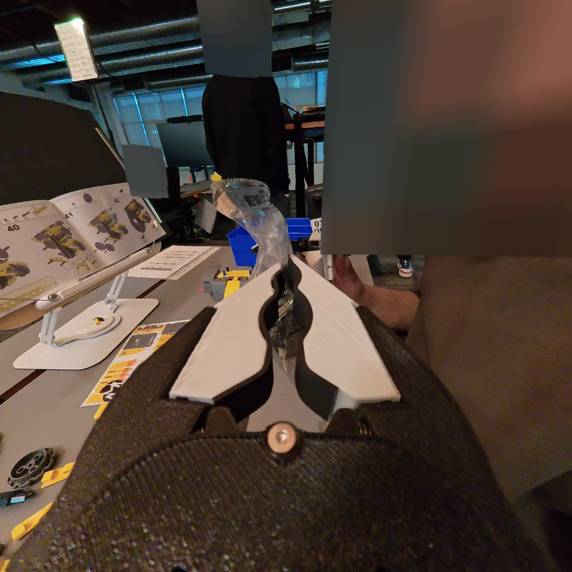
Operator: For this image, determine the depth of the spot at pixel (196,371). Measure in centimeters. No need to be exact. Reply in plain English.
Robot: Roughly 7 centimeters from the viewpoint.
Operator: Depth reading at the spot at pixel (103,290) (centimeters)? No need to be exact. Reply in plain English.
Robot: Estimated at 68 centimeters.
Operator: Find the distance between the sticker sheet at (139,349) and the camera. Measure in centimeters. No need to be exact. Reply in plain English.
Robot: Roughly 45 centimeters.
